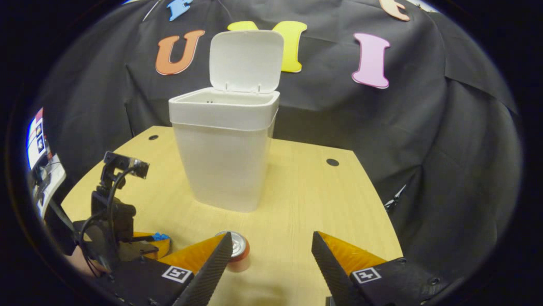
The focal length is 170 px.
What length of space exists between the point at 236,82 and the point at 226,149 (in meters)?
0.23

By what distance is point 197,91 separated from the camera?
345 mm

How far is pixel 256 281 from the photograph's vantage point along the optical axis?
218 mm

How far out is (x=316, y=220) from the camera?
37.3 cm

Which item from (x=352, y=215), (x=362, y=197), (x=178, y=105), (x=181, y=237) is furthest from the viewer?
(x=362, y=197)

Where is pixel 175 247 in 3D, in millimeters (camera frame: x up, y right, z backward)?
(-221, -207, -253)

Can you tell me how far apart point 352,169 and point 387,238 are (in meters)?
0.35

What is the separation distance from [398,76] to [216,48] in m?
0.69

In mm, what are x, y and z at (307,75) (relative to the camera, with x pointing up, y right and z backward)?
(359, 141, -596)

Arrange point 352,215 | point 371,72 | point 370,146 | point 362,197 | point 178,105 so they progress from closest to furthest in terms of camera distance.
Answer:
point 178,105 < point 352,215 < point 362,197 < point 371,72 < point 370,146

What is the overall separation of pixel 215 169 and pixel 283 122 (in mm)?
474

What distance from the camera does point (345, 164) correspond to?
63.6 cm

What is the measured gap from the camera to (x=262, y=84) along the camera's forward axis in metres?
0.38

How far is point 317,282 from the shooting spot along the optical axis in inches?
8.59

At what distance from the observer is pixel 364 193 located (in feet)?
1.57

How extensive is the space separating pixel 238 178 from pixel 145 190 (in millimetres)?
325

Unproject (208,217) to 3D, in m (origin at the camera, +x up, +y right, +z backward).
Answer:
(-0.171, -0.152, -0.348)

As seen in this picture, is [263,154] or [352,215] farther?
[352,215]

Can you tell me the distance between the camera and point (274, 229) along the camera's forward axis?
341 millimetres

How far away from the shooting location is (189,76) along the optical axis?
64.4 centimetres

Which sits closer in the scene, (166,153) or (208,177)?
(208,177)

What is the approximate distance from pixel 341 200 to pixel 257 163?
0.30 metres

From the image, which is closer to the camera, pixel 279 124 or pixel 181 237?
pixel 181 237
